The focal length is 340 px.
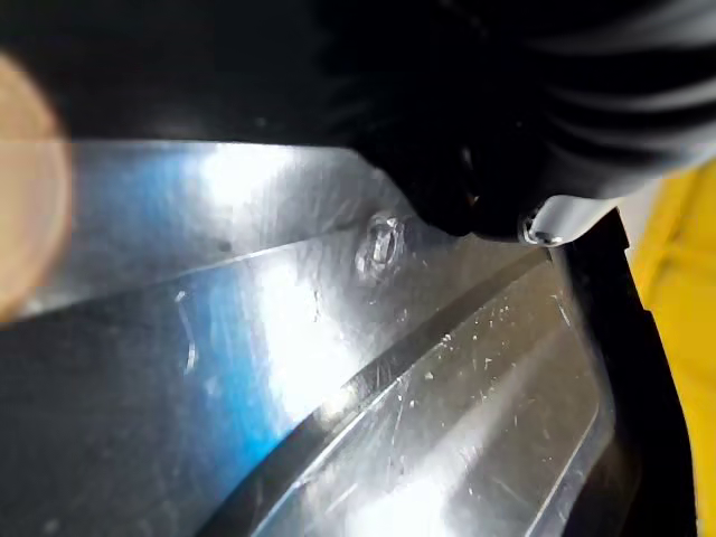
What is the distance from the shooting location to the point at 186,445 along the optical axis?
0.068m

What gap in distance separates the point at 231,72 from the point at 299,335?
5.9 centimetres

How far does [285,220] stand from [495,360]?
3.67 inches

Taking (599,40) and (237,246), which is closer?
(599,40)

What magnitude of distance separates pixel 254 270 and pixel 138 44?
46mm

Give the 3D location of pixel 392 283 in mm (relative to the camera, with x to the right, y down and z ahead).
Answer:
(7, 2, 102)

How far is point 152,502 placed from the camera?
0.214 feet

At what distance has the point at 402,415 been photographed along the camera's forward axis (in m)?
0.098

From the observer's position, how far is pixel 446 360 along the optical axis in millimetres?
114

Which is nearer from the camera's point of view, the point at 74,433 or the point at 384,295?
the point at 74,433

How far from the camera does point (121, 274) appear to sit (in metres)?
0.066

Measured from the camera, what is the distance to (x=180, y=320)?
0.069m

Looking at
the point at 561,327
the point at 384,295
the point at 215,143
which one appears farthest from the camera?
the point at 561,327

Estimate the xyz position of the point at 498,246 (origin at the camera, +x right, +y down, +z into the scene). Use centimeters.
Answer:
(5.2, -1.2, 13.6)

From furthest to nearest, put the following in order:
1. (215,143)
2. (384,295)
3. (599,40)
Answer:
(384,295) > (215,143) > (599,40)

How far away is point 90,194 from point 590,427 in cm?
21.0

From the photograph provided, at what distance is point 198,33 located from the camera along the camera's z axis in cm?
6.2

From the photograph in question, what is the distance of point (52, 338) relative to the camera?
0.064m

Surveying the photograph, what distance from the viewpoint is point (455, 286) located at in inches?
4.75

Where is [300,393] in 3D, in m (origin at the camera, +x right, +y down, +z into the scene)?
(-0.017, 0.028, 0.082)

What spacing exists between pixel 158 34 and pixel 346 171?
0.049 metres

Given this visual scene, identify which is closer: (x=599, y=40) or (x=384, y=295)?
(x=599, y=40)

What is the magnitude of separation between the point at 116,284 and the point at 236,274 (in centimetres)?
2.2
